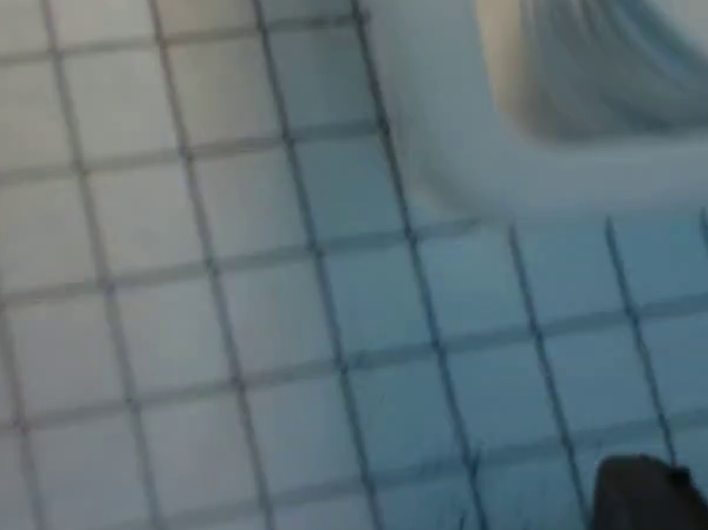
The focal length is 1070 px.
[request] For this image, is the spot at x=80, y=510 less than 280 millimeters away from the camera? (yes/no)
[reply] no
[request] How far does the camera sit from the spot at x=474, y=240 in millimeters?
[reply] 411 millimeters
[request] Estimate the camera's range to the spot at x=592, y=104. In millimeters, please.
[reply] 394 millimeters
[request] Which sits in front relative to the camera, the spot at x=605, y=380 or the spot at x=538, y=182?
[reply] the spot at x=538, y=182
